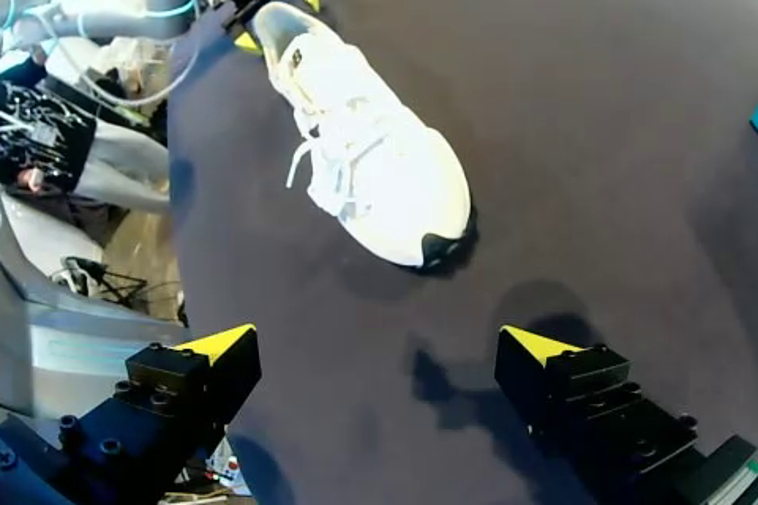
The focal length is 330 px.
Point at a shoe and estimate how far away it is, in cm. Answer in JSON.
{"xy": [386, 174], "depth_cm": 22.0}
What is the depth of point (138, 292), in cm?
182.6
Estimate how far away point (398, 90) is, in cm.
32.3
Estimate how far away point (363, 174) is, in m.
0.22
